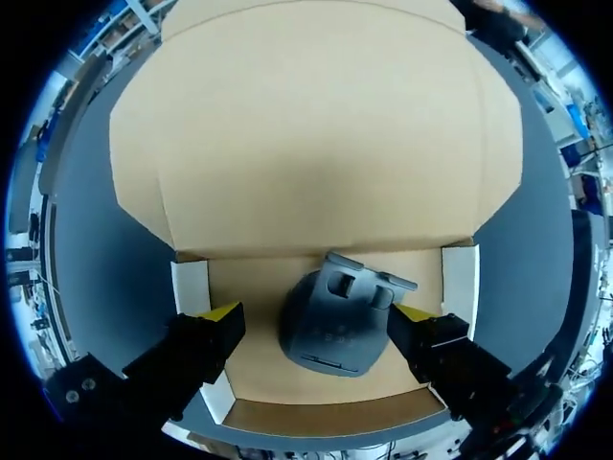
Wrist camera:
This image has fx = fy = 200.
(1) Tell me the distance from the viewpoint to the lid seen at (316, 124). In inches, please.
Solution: 3.2in or so.
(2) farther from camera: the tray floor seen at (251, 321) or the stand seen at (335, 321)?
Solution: the tray floor
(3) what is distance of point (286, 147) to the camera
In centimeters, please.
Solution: 8.5cm, roughly.
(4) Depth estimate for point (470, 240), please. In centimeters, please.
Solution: About 11.2cm from the camera.
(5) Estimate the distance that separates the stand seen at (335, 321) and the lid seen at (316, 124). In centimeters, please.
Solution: Around 11.3cm, point to point.
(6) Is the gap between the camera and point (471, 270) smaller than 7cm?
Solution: Nope
